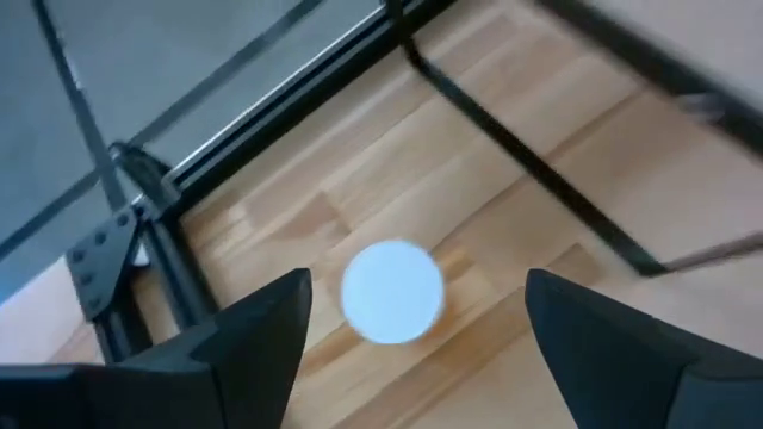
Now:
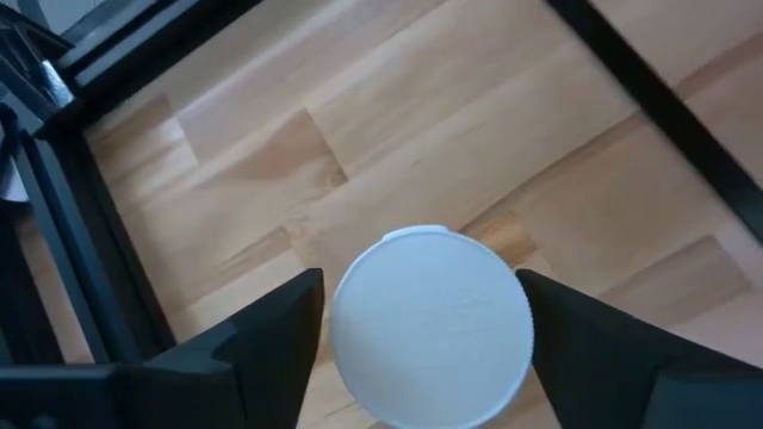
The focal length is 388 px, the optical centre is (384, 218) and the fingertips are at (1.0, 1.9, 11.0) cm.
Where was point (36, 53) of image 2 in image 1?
[157, 173]
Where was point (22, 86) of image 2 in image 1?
[152, 192]
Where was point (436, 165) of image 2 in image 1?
[406, 216]
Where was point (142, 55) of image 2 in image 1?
[221, 167]
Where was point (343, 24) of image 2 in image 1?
[345, 136]
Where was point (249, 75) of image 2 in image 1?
[286, 173]
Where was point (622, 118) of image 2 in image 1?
[517, 178]
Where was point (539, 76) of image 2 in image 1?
[465, 157]
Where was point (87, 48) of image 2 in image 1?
[187, 166]
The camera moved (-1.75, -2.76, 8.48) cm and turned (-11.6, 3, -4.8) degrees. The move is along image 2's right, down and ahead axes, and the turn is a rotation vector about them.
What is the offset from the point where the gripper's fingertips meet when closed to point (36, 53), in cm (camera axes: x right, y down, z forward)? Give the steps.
In image 1: (157, 173)
Lens distortion: small
Without the rotation = (157, 173) rotated by (11.6, -3, 4.8) degrees = (124, 65)
Shift in x = 124 - 36 = 88 px
Pixels from centre = 124 - 384 = -260 px
Depth = (focal length * move right - pixels from centre * move ahead) / shift = (388 * (-1.75) - (-260) * 8.48) / 88 = (-679 - (-2204.8)) / 88 = 1525.8 / 88 = 17.3 cm
Right of the camera ≈ -15.8 cm
Down from the camera ≈ -7.5 cm
Offset = (right, down, depth) - fingertips = (-15.8, -7.5, 17.3) - (1.0, 1.9, 11.0) = (-16.8, -9.4, 6.3) cm
Is that point where the fingertips would close? no
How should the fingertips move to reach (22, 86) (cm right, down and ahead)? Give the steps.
In image 1: (152, 192)
Lens distortion: small
Without the rotation = (152, 192) rotated by (11.6, -3, 4.8) degrees = (120, 86)
Shift in x = 120 - 22 = 98 px
Pixels from centre = 120 - 384 = -264 px
Depth = (focal length * move right - pixels from centre * move ahead) / shift = (388 * (-1.75) - (-264) * 8.48) / 98 = (-679 - (-2238.72)) / 98 = 1559.72 / 98 = 15.9 cm
Right of the camera ≈ -15.1 cm
Down from the camera ≈ -5.5 cm
Offset = (right, down, depth) - fingertips = (-15.1, -5.5, 15.9) - (1.0, 1.9, 11.0) = (-16.1, -7.4, 4.9) cm
Is that point where the fingertips would close? no
